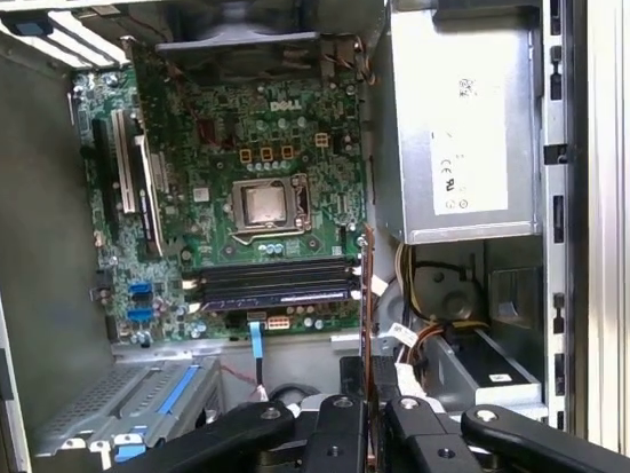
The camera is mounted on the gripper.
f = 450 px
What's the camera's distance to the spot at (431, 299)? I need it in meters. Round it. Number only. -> 0.42
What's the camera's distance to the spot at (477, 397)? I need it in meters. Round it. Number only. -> 0.27
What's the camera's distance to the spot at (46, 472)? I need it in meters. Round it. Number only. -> 0.28
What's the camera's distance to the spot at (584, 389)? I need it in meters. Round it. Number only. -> 0.25
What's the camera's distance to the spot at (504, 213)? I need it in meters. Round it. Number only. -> 0.26
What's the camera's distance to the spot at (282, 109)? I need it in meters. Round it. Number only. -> 0.40
